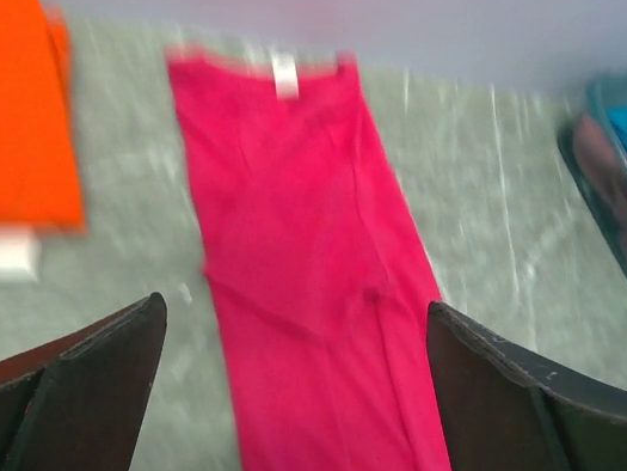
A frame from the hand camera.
> Which of the spot at pixel (202, 433) and the spot at pixel (195, 11) is at the front, depth-wise?
spot at pixel (202, 433)
> Is the camera closer to the spot at pixel (215, 328) than to the spot at pixel (618, 222)?
Yes.
> Looking at this photo, what's the depth of the spot at pixel (292, 402) in centimetres? Digits only.
37.5
> From the camera's point of view, is the spot at pixel (337, 145) more than 28 cm away?
Yes.
> Find the distance between the spot at pixel (319, 118) and the camera. [centimetres] Digits only.
48.4
> What's the spatial distance between the spot at pixel (319, 118) and the spot at pixel (202, 433) in centimetres? Digits only.
31.5
